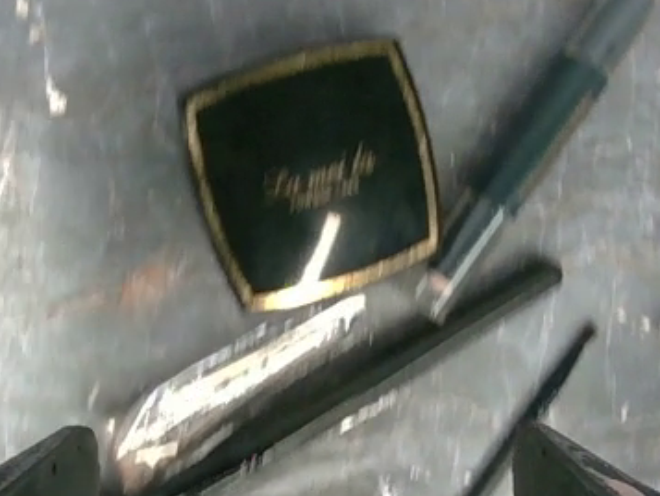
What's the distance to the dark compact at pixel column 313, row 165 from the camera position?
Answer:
Around 21.6 cm.
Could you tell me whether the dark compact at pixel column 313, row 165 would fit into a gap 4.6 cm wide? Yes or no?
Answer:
no
